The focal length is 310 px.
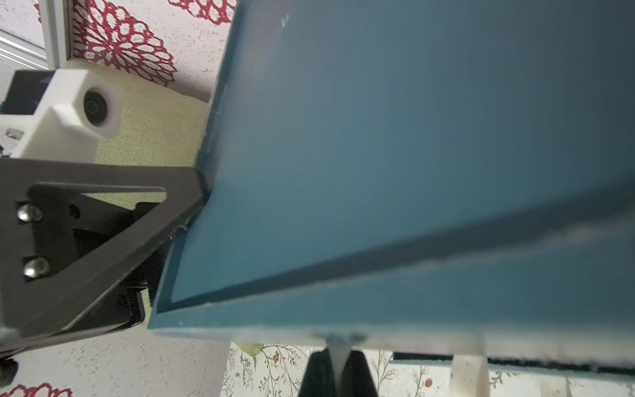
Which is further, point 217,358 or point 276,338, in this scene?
point 217,358

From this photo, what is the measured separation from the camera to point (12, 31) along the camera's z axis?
1.883 ft

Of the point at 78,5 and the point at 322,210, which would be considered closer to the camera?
the point at 322,210

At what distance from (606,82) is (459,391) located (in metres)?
0.129

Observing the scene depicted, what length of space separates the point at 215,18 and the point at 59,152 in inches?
15.36

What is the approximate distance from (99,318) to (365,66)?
0.168 metres

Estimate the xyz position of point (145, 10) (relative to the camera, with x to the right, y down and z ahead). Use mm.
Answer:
(-265, -273, 498)

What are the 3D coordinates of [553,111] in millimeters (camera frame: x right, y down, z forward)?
(31, -11, 39)

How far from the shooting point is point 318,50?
10.5 centimetres

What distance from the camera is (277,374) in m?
0.465

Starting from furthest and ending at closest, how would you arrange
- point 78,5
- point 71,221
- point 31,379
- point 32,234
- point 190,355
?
point 190,355 > point 31,379 > point 78,5 > point 71,221 > point 32,234

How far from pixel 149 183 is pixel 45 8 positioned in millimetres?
516

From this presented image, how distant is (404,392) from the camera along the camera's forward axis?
0.936ft

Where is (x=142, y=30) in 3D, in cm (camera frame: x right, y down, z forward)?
(-28.8, -26.1, 53.5)

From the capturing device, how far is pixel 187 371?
66.4 cm

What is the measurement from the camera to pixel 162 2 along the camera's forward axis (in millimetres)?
480

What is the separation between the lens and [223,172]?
0.481 ft

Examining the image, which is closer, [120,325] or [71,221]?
[71,221]

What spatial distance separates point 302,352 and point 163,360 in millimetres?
370

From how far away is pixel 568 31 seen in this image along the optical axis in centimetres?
3.9

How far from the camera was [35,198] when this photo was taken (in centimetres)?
13.5

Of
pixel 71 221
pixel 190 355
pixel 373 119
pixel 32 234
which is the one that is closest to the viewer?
pixel 373 119

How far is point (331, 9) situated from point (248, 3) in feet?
0.420
